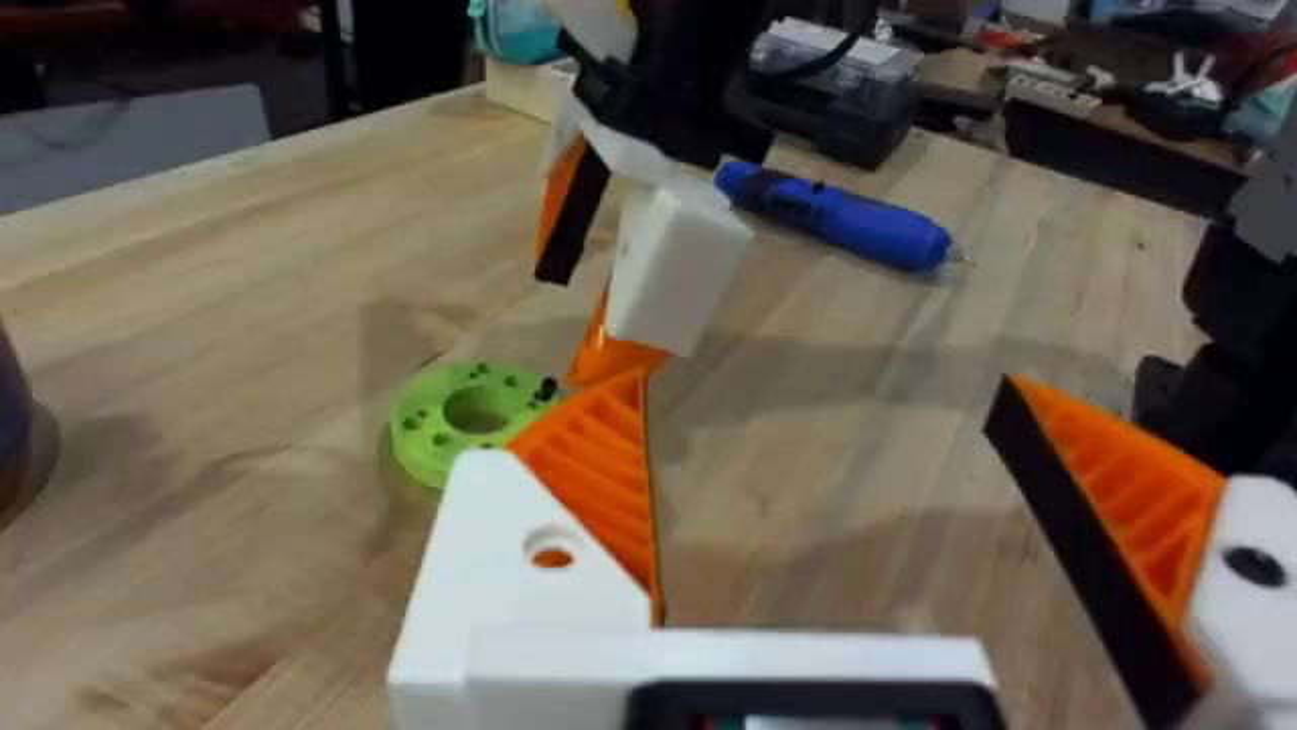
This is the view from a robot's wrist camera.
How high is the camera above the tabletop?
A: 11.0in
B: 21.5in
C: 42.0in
A

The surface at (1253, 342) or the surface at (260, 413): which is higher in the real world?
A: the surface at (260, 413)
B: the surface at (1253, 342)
B

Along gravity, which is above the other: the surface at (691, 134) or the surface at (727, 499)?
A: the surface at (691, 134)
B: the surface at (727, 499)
A

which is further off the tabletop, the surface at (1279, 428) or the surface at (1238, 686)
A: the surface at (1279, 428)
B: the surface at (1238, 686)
B

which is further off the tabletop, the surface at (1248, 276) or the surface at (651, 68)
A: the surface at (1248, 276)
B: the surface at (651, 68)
B

